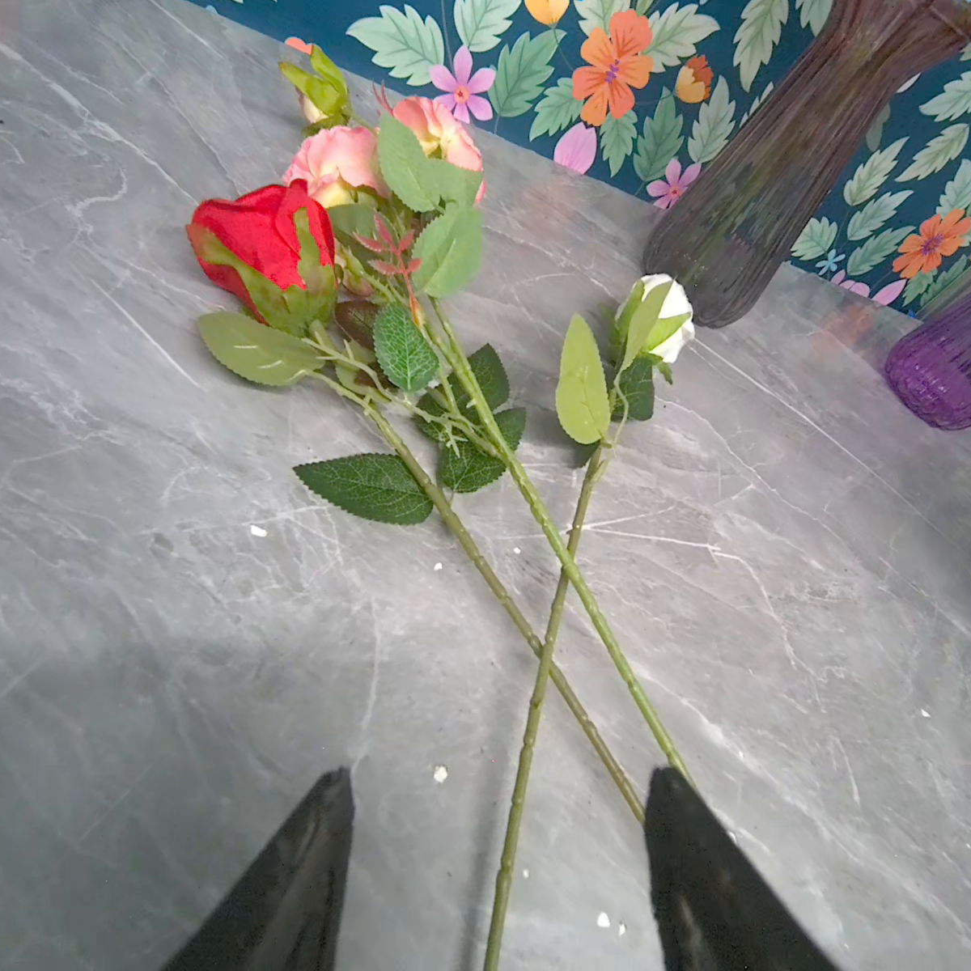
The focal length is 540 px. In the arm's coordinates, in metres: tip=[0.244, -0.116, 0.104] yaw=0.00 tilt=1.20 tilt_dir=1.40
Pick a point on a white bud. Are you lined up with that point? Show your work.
White bud: pixel (671, 308)
Going straight down, the gripper lands at: (371, 878)
Offset right in the picture ≈ 0.134 m
Offset up in the picture ≈ 0.277 m
Picture right, in the arm's axes = (cos(yaw), sin(yaw)) = (cos(0.00), sin(0.00)) = (1.000, 0.000)
Picture up, in the arm's axes = (-sin(yaw), cos(yaw)) = (0.000, 1.000)
Move = offset right · picture right + offset up · picture up = 0.134 · (1.000, 0.000) + 0.277 · (0.000, 1.000) = (0.134, 0.277) m
Goal = tip + move = (0.244, -0.116) + (0.134, 0.277) = (0.378, 0.161) m
Distance to move = √(0.134² + 0.277²) = 0.308 m
Lined up (within 0.02 m)? 0.308 ≥ 0.02, so no
